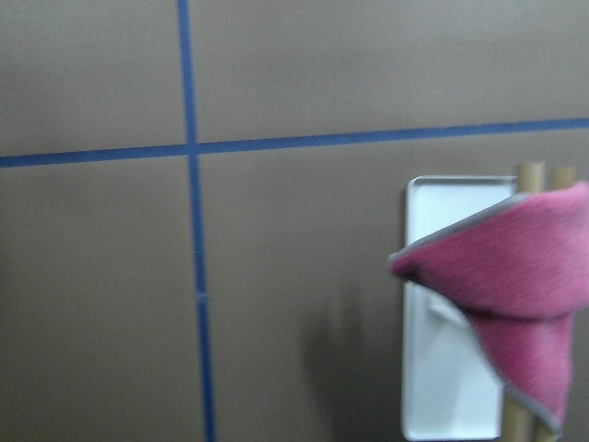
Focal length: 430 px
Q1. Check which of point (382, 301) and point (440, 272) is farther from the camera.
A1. point (382, 301)

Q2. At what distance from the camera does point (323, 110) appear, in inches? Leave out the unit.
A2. 15.6

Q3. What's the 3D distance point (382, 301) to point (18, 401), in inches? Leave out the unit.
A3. 13.5

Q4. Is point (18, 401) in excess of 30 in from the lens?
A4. no

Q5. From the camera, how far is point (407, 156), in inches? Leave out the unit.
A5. 15.7

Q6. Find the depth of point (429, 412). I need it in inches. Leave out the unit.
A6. 15.8

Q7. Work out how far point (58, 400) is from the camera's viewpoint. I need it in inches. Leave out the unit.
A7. 15.2

